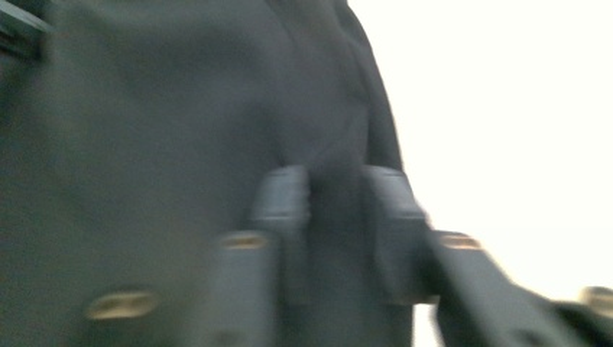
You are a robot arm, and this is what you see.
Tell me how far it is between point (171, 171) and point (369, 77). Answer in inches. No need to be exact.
4

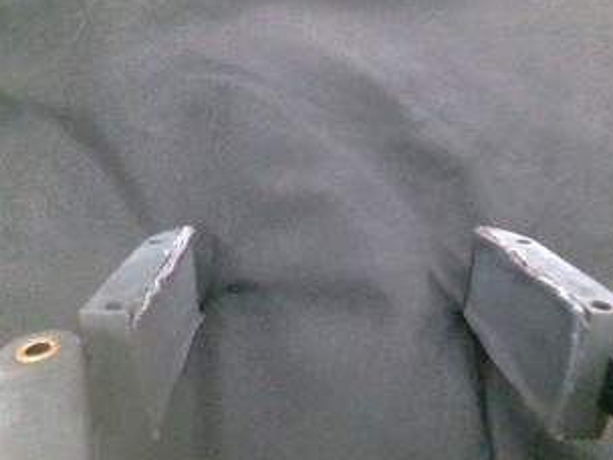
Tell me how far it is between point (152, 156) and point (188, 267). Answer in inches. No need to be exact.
3

